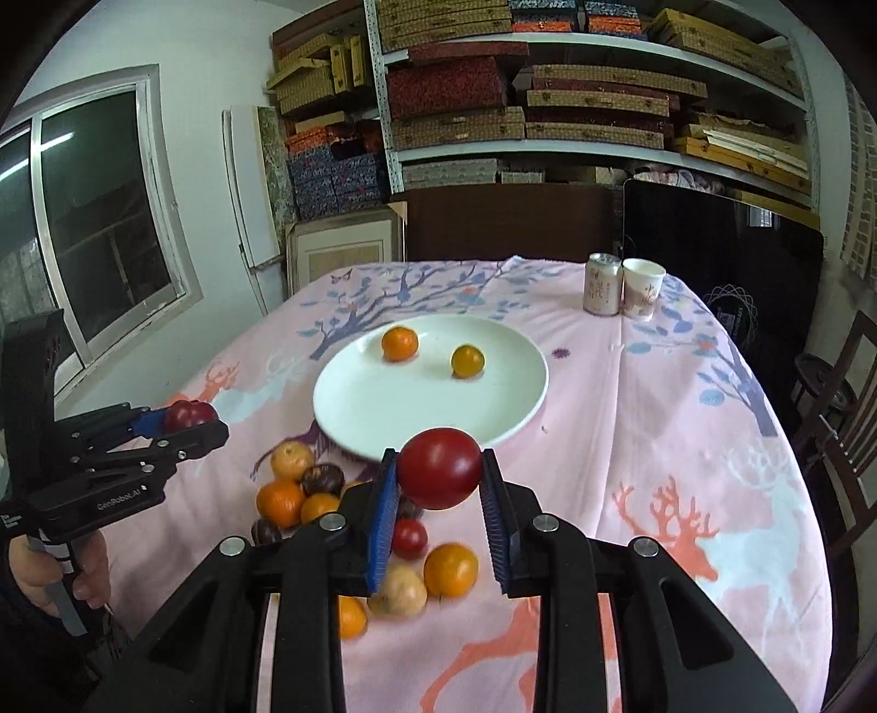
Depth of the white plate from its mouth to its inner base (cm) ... 2.9
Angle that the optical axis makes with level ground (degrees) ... 33
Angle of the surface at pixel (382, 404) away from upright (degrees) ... 89
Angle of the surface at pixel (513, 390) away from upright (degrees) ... 64
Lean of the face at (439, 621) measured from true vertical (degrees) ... 90
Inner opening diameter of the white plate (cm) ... 24.4
